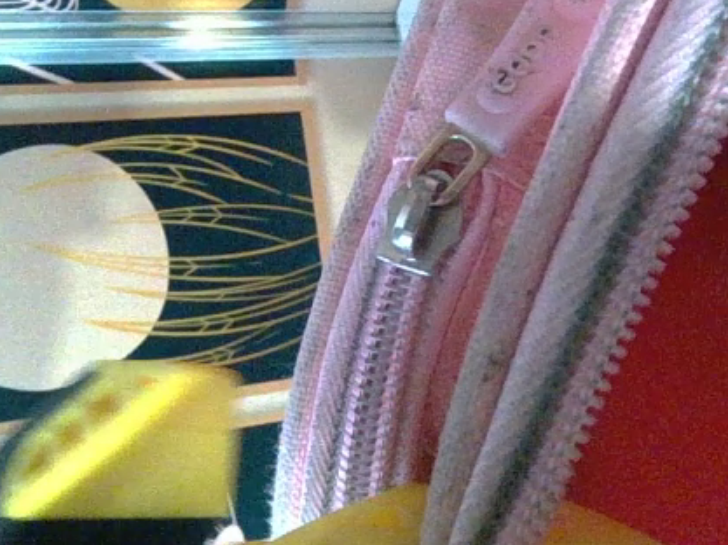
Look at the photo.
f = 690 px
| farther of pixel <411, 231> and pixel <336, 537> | pixel <411, 231> |
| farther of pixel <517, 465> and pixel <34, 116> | pixel <34, 116> |
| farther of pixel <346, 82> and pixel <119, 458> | pixel <346, 82> |
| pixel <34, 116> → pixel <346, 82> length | 34.2 centimetres |
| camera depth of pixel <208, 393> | 17.1 centimetres |
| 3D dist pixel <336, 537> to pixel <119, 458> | 11.4 centimetres |
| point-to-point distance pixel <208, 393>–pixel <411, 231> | 9.1 centimetres |
